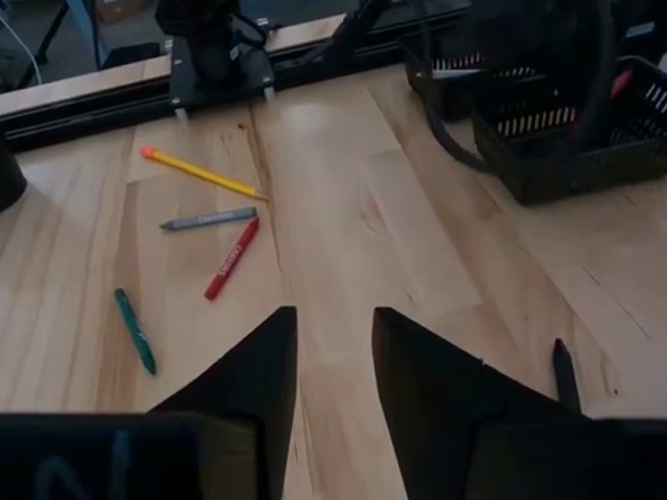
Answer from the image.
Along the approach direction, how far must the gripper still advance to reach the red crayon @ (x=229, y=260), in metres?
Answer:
0.243 m.
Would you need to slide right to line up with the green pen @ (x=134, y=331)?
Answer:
No.
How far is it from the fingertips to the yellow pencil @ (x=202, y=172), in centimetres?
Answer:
37.3 cm.
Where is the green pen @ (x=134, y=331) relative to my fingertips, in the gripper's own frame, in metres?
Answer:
0.134 m to the left, 0.110 m down and 0.193 m forward.
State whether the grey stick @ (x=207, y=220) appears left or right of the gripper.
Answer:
Left.
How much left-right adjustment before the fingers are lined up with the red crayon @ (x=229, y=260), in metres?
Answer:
0.069 m to the left.
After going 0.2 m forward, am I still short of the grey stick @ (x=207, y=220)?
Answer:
Yes.
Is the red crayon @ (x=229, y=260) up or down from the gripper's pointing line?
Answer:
Down.
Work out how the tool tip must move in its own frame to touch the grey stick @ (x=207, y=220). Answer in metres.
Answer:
0.096 m to the left, 0.054 m down and 0.293 m forward.
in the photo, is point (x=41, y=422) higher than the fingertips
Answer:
No.
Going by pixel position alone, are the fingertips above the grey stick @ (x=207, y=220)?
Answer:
No.
